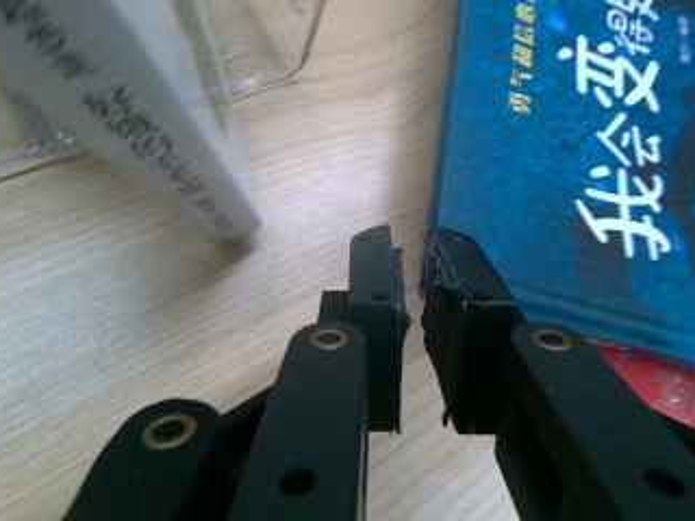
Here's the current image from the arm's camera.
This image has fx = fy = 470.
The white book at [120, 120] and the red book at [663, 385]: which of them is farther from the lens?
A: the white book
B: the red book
B
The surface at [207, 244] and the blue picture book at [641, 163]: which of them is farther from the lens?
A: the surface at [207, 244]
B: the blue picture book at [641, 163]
B
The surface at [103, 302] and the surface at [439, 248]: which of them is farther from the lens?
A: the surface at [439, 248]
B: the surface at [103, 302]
B
